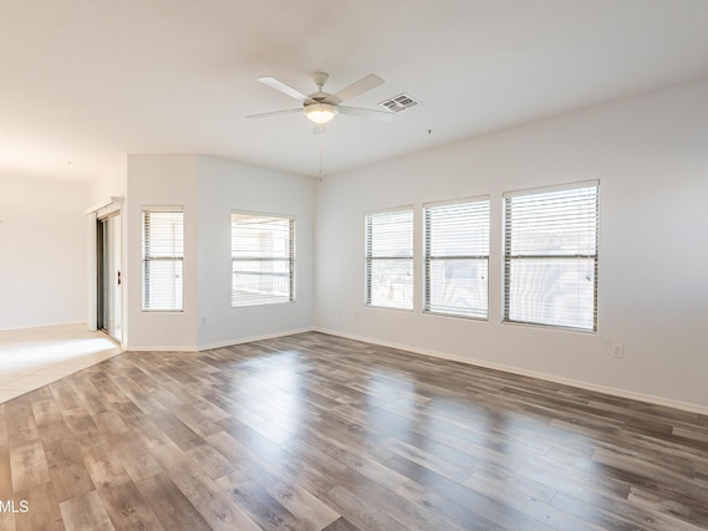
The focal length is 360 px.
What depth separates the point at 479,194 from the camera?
4603mm

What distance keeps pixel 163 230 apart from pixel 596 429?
5.58 m

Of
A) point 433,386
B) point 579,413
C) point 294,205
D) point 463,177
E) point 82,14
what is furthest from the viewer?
point 294,205

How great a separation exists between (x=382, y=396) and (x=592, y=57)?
11.0ft

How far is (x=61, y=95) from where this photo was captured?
3.19 meters

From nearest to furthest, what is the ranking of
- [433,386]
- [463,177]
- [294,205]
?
[433,386]
[463,177]
[294,205]

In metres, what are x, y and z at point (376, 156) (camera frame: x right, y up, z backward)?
(0.33, 1.65, -5.37)

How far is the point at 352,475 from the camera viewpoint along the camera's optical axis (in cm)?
219

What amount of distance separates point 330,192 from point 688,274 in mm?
4860

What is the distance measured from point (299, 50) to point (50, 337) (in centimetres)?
633

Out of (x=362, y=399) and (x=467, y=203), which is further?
(x=467, y=203)

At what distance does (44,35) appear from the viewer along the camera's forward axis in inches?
92.7

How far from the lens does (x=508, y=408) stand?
3261mm

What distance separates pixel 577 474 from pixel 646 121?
10.6ft

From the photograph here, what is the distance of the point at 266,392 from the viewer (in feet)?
11.6

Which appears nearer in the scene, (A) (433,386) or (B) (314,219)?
(A) (433,386)

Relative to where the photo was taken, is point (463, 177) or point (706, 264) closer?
point (706, 264)

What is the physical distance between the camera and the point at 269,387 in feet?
12.1

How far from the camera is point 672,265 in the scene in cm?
339

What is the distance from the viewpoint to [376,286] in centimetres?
587

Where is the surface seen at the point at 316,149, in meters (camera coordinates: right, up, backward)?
(-0.53, 1.63, -4.98)

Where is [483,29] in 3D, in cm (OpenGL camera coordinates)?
(88, 161, -247)

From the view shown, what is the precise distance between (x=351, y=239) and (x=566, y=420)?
399 cm
